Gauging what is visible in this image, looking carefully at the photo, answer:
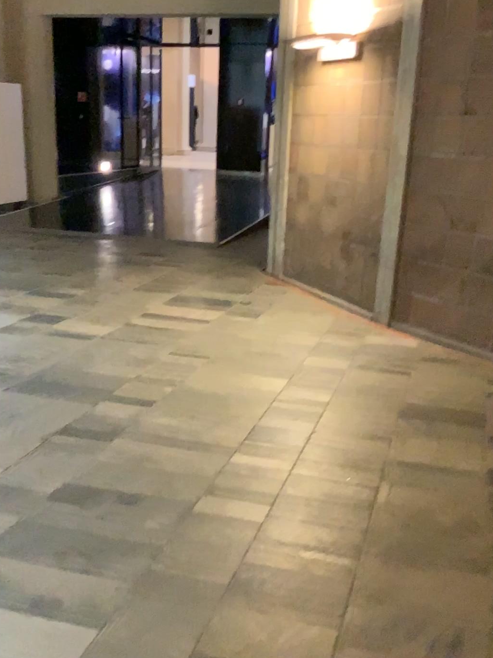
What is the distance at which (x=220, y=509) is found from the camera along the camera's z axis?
3.14m

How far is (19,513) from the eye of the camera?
9.93 ft

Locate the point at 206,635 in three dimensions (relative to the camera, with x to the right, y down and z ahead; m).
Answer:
(-0.12, 0.96, 2.34)

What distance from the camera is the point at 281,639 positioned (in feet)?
7.70

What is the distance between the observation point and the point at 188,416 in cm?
412

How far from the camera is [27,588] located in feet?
8.31

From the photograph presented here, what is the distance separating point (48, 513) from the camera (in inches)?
120

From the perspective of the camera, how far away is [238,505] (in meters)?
3.18

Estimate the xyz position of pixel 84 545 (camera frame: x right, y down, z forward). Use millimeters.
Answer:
(-606, 807, 2815)

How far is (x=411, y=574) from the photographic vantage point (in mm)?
2739

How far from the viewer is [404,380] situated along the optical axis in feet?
16.2

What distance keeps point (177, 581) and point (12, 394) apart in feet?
6.76

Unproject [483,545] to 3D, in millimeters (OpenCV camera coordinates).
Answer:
(924, 845, 2962)

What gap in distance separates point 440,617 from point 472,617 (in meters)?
0.11

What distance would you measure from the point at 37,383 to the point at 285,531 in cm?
208
